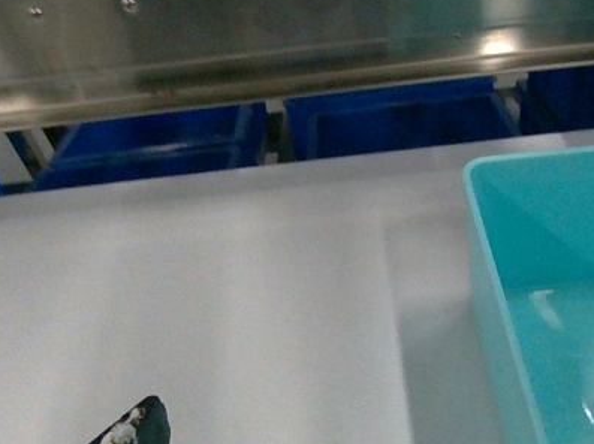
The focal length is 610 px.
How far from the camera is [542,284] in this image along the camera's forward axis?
361mm

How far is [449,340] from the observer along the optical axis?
0.352 metres

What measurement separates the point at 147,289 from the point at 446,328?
0.686 feet

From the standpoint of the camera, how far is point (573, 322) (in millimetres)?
339

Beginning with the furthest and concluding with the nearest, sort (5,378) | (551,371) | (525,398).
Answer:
(5,378)
(551,371)
(525,398)

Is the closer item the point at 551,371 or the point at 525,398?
the point at 525,398

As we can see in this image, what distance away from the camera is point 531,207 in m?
0.323

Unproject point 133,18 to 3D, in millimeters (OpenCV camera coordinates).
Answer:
(-100, -127, 404)

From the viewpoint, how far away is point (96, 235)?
48.7 cm

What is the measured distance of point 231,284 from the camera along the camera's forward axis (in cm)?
42.2

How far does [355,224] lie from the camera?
0.446 metres

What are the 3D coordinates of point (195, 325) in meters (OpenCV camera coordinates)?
(-0.066, 0.068, 0.400)

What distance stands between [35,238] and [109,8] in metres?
0.195

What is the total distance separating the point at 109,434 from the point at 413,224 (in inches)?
14.43

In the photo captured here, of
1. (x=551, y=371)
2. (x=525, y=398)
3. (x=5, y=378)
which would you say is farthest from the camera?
(x=5, y=378)

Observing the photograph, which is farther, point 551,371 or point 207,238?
point 207,238

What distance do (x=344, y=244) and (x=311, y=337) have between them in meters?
0.084

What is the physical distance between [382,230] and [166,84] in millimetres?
179

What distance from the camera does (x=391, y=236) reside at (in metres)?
0.429

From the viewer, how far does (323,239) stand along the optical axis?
439 mm

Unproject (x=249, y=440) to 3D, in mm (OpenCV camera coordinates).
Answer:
(-26, 120, 328)

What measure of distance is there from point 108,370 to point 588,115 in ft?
2.366
